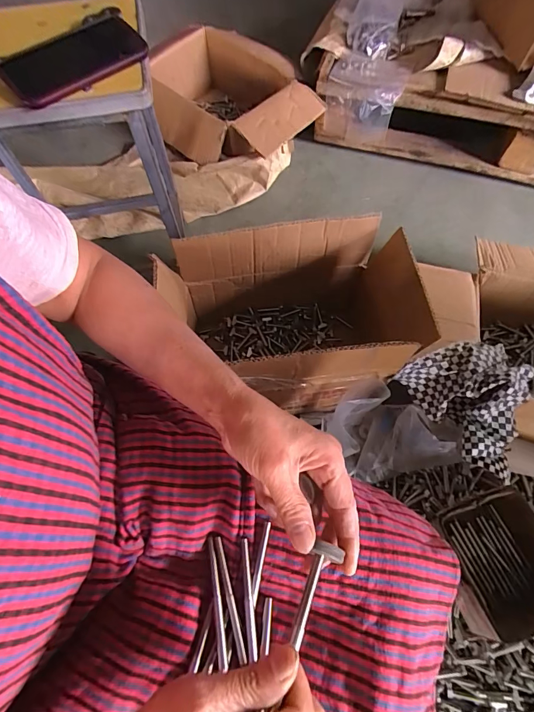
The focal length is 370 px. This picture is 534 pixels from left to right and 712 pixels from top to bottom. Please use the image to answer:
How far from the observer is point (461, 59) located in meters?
0.934

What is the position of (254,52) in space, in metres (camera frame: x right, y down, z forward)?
(-0.036, -0.825, 1.038)

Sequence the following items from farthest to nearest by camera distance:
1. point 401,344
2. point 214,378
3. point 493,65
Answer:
point 493,65 → point 401,344 → point 214,378

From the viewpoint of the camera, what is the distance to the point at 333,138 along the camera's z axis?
109.9cm

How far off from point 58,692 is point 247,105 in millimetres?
1373

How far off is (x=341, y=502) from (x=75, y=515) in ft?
0.574

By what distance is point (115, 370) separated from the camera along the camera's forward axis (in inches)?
16.23

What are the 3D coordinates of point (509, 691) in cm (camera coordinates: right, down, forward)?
(34.0, 47.2, 51.9)

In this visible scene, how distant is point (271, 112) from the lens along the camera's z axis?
3.224 feet

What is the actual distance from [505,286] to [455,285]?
0.412ft

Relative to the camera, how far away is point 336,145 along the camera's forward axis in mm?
1119

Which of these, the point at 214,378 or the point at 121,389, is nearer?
the point at 214,378

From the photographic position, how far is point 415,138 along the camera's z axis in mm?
1054

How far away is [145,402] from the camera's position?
15.04 inches

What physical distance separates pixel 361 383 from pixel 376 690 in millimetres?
410

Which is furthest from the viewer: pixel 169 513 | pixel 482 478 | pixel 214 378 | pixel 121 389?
pixel 482 478

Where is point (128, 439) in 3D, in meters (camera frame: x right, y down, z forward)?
(-0.127, 0.078, 0.343)

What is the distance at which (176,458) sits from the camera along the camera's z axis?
13.02 inches

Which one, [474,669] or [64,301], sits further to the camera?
[474,669]

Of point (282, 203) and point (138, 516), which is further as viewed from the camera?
point (282, 203)

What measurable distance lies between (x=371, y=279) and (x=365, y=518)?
485mm

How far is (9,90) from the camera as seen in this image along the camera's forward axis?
1.512 feet

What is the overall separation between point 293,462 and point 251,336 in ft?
1.767
